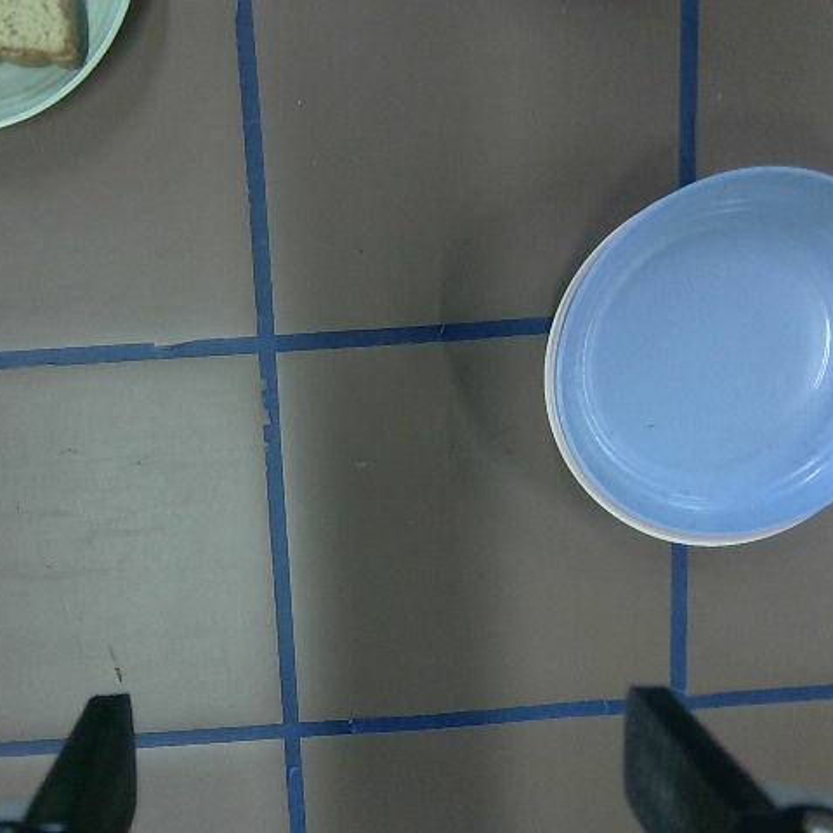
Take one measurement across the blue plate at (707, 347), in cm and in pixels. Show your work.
Actual span ≈ 20.2 cm
Edge pixels: (704, 181), (704, 544)
Span in pixels = 544 − 181 = 363 px
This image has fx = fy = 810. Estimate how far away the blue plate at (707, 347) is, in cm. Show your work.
Distance from the camera = focal length × actual span / span in pixels = 810 × 20.2 / 363 = 45.1 cm
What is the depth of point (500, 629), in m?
0.51
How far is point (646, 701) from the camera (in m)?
0.13
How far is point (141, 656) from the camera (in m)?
0.51
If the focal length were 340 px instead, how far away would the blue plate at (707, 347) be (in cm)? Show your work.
Distance from the camera = focal length × actual span / span in pixels = 340 × 20.2 / 363 = 18.9 cm
